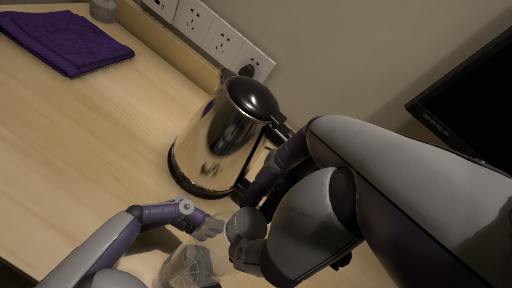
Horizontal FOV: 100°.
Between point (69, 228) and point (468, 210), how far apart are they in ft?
1.214

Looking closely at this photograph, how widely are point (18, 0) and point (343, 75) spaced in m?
0.723

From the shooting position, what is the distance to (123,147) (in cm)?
37.2

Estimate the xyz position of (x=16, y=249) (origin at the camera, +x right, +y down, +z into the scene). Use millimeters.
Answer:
(-262, 116, 239)

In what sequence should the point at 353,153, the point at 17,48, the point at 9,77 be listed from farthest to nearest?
the point at 17,48 → the point at 9,77 → the point at 353,153

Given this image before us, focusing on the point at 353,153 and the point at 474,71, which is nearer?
the point at 353,153

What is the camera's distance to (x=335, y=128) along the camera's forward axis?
0.336 feet

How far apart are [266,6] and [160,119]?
12.57 inches

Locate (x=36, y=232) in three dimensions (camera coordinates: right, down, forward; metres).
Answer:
(-0.257, 0.104, 0.255)

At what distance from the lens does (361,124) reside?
96 mm

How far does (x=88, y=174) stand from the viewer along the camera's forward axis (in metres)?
0.319

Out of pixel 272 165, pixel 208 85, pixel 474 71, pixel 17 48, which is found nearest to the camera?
pixel 272 165

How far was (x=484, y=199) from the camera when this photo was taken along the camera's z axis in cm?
4.6

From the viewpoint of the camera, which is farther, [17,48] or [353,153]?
[17,48]

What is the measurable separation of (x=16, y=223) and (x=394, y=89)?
2.067 feet

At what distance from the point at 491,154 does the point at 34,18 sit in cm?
85.5

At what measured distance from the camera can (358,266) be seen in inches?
19.65

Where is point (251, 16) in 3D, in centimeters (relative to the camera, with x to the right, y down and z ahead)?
(-1.0, -27.4, 46.8)

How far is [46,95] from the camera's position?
1.168ft

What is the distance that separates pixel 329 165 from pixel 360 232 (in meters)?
0.029

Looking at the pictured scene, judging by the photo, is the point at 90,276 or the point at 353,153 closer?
the point at 353,153

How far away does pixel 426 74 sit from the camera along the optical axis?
41.8cm

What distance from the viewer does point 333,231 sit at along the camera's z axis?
3.02 inches
